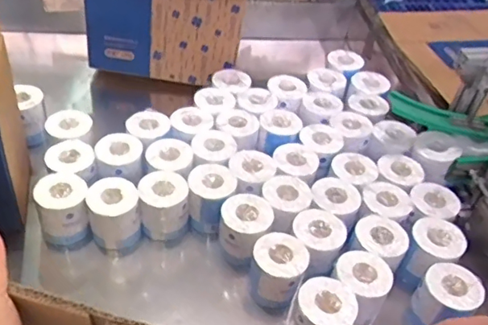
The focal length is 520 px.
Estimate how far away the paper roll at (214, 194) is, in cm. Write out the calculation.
Endpoints: (212, 163), (212, 236)
Actual span ≈ 15.1 cm
Span in pixels = 236 − 163 = 73 px
Depth = focal length × actual span / span in pixels = 520 × 15.1 / 73 = 107.6 cm
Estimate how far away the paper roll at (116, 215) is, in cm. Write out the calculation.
Endpoints: (114, 177), (114, 254)
Actual span ≈ 15.2 cm
Span in pixels = 254 − 177 = 77 px
Depth = focal length × actual span / span in pixels = 520 × 15.2 / 77 = 102.6 cm
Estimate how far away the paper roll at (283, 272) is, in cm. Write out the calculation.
Endpoints: (276, 232), (276, 313)
Actual span ≈ 15.1 cm
Span in pixels = 313 − 232 = 81 px
Depth = focal length × actual span / span in pixels = 520 × 15.1 / 81 = 96.9 cm
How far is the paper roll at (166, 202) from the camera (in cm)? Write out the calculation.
Endpoints: (163, 171), (163, 242)
Actual span ≈ 14.6 cm
Span in pixels = 242 − 171 = 71 px
Depth = focal length × actual span / span in pixels = 520 × 14.6 / 71 = 106.9 cm
